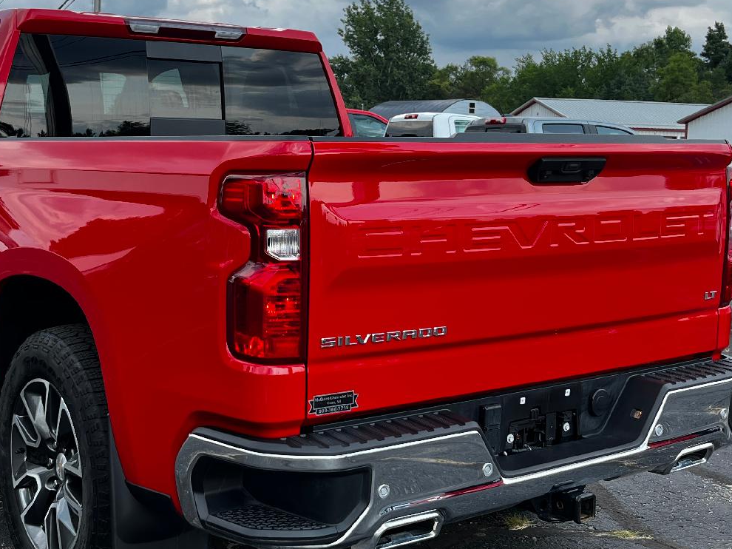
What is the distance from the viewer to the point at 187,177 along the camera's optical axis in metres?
2.70

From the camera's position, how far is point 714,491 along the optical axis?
16.2 ft

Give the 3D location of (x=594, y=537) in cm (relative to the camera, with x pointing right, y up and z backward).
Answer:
(88, -102, -430)

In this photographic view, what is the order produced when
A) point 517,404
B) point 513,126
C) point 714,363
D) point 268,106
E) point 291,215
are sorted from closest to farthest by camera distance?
1. point 291,215
2. point 517,404
3. point 714,363
4. point 268,106
5. point 513,126

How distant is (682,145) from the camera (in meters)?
3.55

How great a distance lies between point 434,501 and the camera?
9.16 ft

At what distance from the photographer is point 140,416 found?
293cm

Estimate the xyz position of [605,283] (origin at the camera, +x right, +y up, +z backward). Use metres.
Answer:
(0.73, -0.03, -3.37)

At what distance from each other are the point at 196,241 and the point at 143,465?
2.26 feet

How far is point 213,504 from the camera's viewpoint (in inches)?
109

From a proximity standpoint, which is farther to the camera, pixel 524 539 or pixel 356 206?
pixel 524 539

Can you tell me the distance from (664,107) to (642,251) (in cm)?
8171

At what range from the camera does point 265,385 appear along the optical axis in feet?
8.58

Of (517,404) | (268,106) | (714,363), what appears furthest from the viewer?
(268,106)

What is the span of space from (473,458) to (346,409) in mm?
376

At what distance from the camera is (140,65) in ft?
14.4

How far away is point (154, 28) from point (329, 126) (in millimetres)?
1037

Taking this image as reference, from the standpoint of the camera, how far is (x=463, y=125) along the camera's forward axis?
75.8 ft

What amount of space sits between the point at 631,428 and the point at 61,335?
180 centimetres

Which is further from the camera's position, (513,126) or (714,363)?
(513,126)

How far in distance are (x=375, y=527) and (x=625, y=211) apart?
132 cm

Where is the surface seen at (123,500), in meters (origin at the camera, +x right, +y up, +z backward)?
(-0.70, -0.65, -3.04)

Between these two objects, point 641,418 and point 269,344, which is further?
point 641,418
